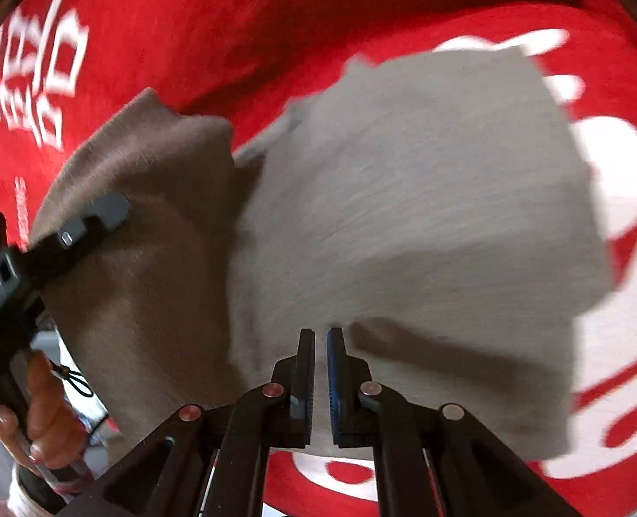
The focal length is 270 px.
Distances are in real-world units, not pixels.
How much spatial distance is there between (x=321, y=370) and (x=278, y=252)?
0.280ft

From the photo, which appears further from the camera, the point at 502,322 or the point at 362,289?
the point at 362,289

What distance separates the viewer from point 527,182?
10.9 centimetres

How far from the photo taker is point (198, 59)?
17.1cm

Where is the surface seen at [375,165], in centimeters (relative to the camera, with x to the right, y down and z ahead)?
(3.6, -6.0, 16.3)

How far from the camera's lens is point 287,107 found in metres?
0.21

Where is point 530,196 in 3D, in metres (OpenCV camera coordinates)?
(0.112, -0.034, 0.108)

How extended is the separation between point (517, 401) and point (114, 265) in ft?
0.77

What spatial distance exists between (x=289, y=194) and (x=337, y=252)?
61 mm

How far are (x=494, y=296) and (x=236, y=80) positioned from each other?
0.26 meters

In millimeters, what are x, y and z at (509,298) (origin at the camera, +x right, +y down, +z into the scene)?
(98, 20, 113)

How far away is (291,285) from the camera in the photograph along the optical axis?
179mm

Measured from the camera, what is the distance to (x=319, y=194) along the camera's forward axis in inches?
7.11

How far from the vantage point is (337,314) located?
6.27 inches

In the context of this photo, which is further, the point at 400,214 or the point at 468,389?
the point at 400,214

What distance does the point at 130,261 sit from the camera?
12.5 centimetres

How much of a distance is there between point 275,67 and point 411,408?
10.08 inches

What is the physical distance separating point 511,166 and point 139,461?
19.9cm

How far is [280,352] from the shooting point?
0.558ft

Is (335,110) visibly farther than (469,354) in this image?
Yes

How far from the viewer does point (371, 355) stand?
0.14 meters
